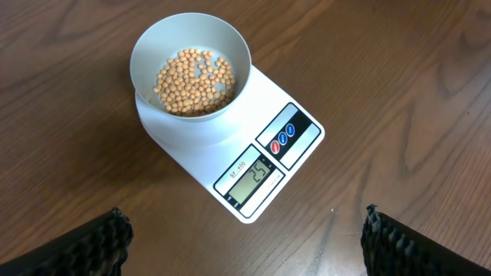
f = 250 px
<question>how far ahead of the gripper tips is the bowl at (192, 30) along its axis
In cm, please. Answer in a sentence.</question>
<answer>Along the gripper's pointing direction, the bowl at (192, 30) lies ahead of the fingertips by 23 centimetres.</answer>
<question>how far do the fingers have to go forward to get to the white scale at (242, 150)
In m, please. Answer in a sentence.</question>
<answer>For the fingertips to be even with the white scale at (242, 150), the arm must advance 0.18 metres.</answer>
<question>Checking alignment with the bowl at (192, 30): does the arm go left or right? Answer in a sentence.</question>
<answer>With respect to the fingers, the bowl at (192, 30) is located on the left.</answer>
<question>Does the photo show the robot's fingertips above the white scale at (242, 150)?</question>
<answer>No.</answer>
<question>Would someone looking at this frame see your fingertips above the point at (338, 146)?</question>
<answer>No.</answer>
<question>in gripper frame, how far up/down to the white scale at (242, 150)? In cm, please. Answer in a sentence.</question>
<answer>In the gripper frame, the vertical correction needed to align with the white scale at (242, 150) is 7 centimetres down.</answer>
